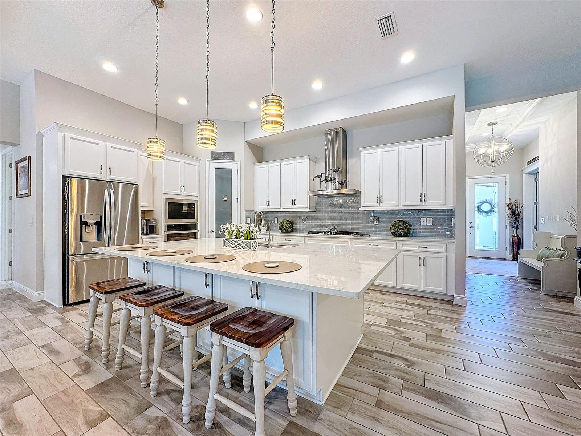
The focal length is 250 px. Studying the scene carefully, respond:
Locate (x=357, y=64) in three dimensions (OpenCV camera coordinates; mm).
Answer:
(857, -1957, 3189)

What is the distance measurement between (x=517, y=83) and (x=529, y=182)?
15.3 ft

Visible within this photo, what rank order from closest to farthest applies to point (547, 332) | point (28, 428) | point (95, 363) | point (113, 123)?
point (28, 428) < point (95, 363) < point (547, 332) < point (113, 123)

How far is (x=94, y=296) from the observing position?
220 cm

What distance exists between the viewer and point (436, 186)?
3.67 meters

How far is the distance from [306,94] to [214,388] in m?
3.97

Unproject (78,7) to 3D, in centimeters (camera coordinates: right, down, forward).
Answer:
(-199, -198, 235)

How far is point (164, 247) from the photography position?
2604 mm

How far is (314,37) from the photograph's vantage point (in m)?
2.71

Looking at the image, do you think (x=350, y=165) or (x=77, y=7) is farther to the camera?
(x=350, y=165)

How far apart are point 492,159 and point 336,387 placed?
18.7 feet

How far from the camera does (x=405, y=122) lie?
4281mm

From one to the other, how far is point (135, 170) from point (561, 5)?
5.41 meters

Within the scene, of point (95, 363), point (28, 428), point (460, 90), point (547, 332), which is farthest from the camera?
point (460, 90)

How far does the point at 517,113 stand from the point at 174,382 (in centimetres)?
684

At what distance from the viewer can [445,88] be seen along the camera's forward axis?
331cm

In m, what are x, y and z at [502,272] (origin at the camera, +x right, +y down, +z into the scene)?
(4.46, 1.14, 5.27)

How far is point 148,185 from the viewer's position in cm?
428

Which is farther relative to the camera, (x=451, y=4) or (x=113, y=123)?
(x=113, y=123)

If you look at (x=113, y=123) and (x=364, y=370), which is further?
(x=113, y=123)

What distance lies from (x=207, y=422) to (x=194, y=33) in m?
3.39

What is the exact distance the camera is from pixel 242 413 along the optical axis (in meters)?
1.29

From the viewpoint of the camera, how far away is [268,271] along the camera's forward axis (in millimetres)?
1446
